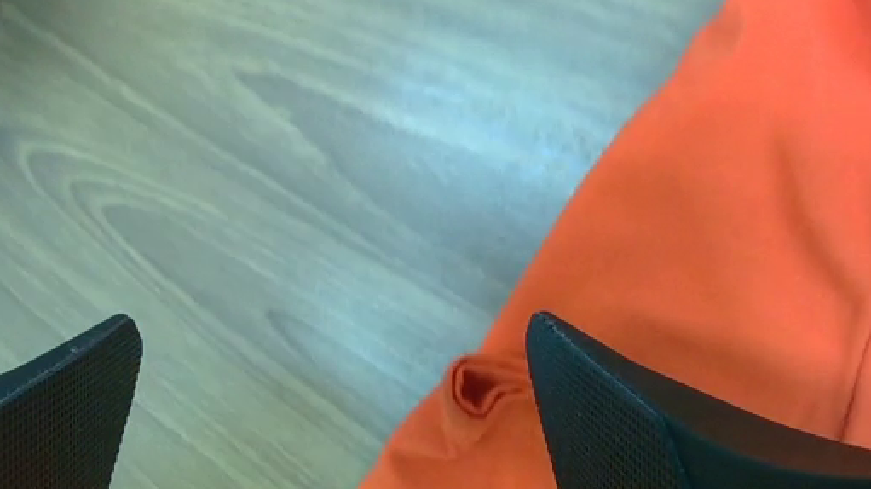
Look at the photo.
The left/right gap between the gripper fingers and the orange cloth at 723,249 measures 0.091 m to the right.
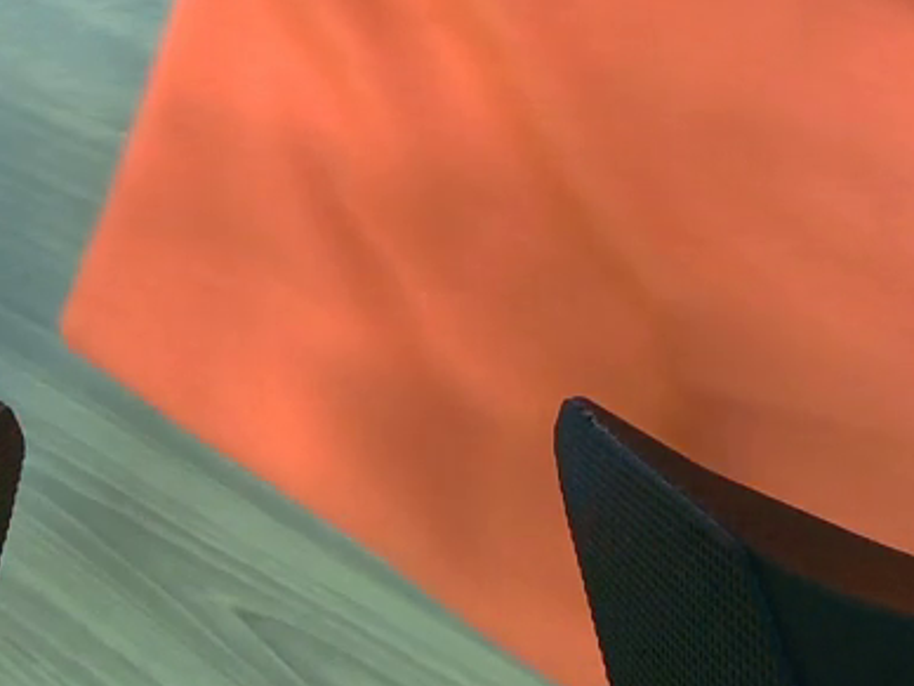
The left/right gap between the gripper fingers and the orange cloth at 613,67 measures 0.059 m to the right.
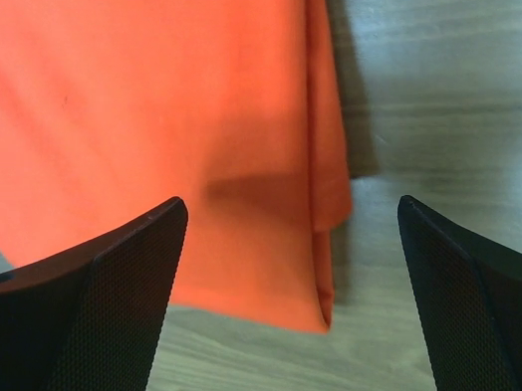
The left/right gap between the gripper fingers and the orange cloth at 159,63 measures 0.053 m to the left.
